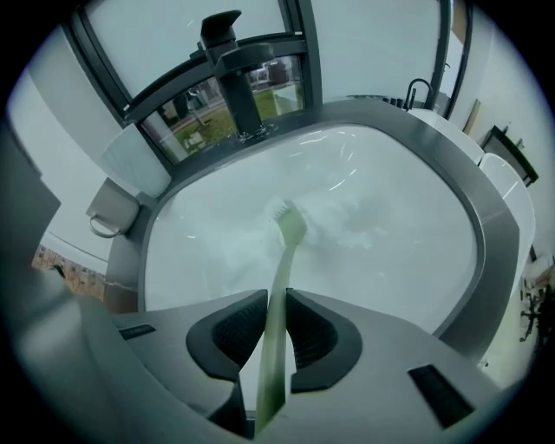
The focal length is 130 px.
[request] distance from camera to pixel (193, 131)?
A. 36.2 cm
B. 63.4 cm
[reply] B
